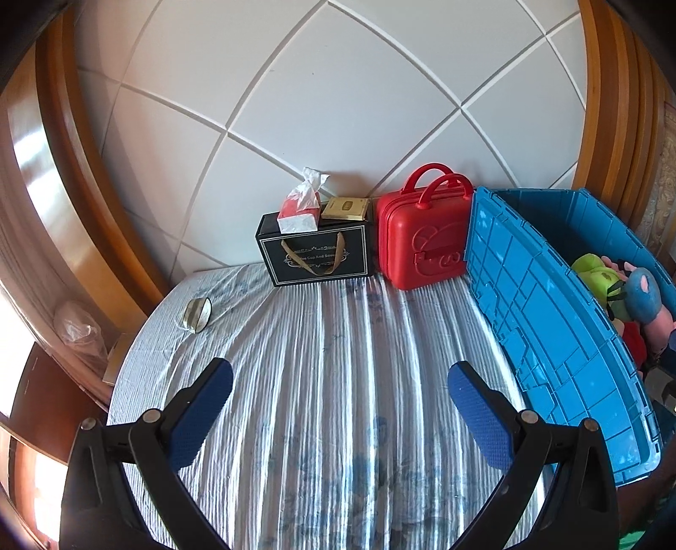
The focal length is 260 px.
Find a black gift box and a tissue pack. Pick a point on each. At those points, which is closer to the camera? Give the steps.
Black gift box: pixel (314, 253), depth ~ 65.7 cm
Tissue pack: pixel (298, 209), depth ~ 56.4 cm
Depths: 56.4 < 65.7
Closer: tissue pack
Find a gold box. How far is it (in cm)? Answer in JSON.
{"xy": [344, 209], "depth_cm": 62.4}
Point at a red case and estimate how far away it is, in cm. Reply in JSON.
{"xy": [422, 241], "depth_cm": 54.1}
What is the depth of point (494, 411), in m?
0.072
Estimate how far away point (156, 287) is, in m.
0.778
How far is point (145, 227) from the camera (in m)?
0.722
